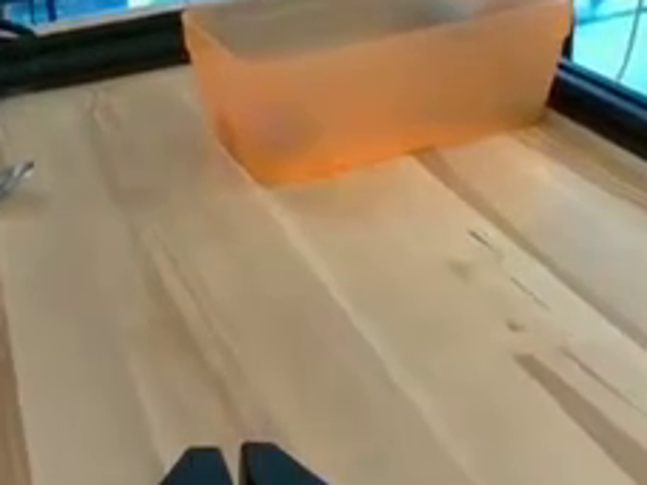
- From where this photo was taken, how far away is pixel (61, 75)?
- 65.7 centimetres
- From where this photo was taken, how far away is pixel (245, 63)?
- 46.3 centimetres
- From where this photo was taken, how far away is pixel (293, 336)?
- 37.0 centimetres
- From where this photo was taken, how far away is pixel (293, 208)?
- 46.8 centimetres
